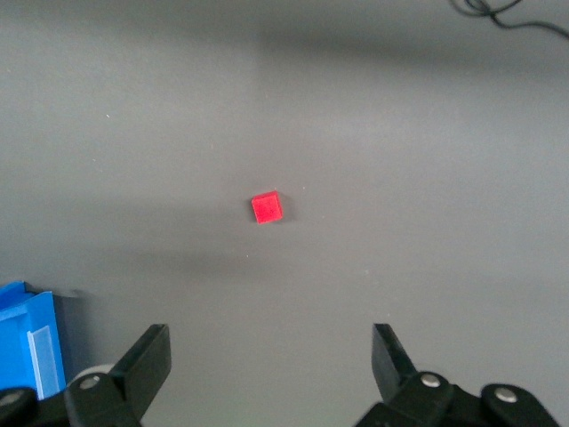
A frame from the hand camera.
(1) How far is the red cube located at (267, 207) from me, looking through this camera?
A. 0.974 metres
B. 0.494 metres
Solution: B.
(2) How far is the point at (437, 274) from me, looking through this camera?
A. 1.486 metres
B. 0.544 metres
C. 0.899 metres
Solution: B.
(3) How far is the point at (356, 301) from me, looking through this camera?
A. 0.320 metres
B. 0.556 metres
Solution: B.
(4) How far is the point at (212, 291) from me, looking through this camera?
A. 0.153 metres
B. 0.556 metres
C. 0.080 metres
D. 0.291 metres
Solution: B.
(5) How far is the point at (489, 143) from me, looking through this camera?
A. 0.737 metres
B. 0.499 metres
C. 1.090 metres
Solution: B.
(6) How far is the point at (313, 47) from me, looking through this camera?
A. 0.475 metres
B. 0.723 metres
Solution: A.
